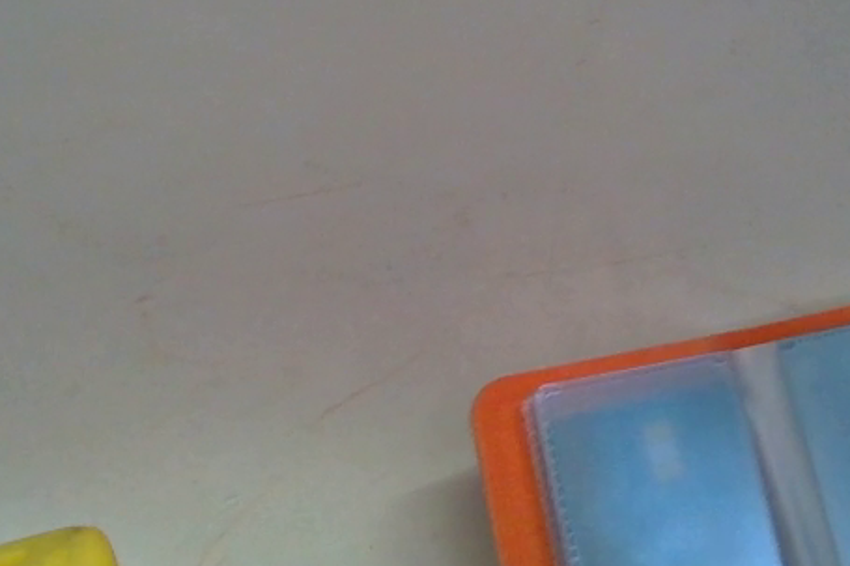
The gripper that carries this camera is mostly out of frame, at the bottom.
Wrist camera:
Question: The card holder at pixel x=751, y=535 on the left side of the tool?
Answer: No

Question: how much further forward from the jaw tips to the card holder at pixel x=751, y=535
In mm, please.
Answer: For the fingertips to be even with the card holder at pixel x=751, y=535, the arm must advance 38 millimetres.

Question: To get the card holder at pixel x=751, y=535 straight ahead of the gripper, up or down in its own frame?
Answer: In the end effector's frame, the vertical direction toward the card holder at pixel x=751, y=535 is down.

